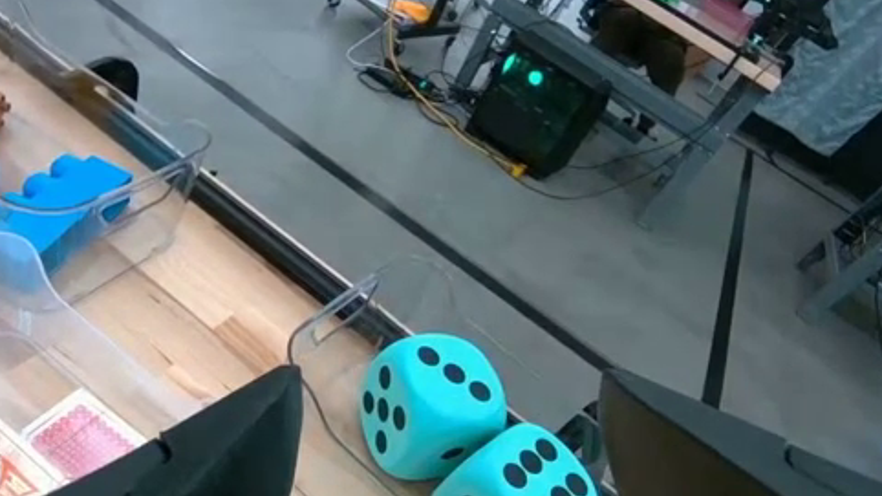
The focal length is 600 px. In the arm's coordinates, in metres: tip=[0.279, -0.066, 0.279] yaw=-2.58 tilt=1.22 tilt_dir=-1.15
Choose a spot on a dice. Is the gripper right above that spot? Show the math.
Dice: pixel (430, 394)
Where the gripper would land: below the picture
Gap right in the picture ≈ 0.094 m
Gap up in the picture ≈ 0.179 m
Picture right, in the arm's axes = (cos(yaw), sin(yaw)) = (cos(-2.58), sin(-2.58)) = (-0.846, -0.533)
Picture up, in the arm's axes = (-sin(yaw), cos(yaw)) = (0.533, -0.846)
Move = gap right × picture right + gap up × picture up = 0.094 × (-0.846, -0.533) + 0.179 × (0.533, -0.846) = (0.016, -0.202) m
New position = tip + move = (0.279, -0.066) + (0.016, -0.202) = (0.295, -0.268) m
Distance to move = √(0.016² + (-0.202)²) = 0.203 m
Lined up (within 0.02 m)? 0.203 ≥ 0.02, so no
